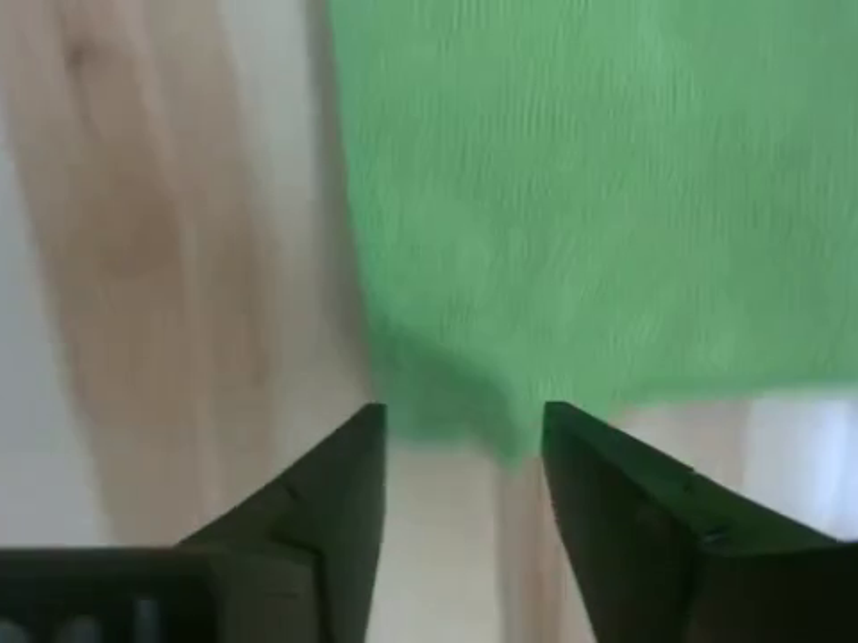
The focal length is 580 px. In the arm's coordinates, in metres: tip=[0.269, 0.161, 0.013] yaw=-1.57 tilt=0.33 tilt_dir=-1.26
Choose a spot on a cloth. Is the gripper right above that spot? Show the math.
Cloth: pixel (621, 197)
Going straight down, the gripper lands at: (419, 377)
Gap right in the image ≈ 0.049 m
Gap up in the image ≈ 0.040 m
Image right, in the arm's axes = (cos(yaw), sin(yaw)) = (cos(-1.57), sin(-1.57)) = (0.001, -1.000)
Image up, in the arm's axes = (-sin(yaw), cos(yaw)) = (1.000, 0.001)
Move = gap right × image right + gap up × image up = 0.049 × (0.001, -1.000) + 0.040 × (1.000, 0.001) = (0.040, -0.049) m
Target = tip + move = (0.269, 0.161) + (0.040, -0.049) = (0.309, 0.112) m
Length of the move = √(0.040² + (-0.049)²) = 0.063 m
Lined up (within 0.02 m)? 0.063 ≥ 0.02, so no
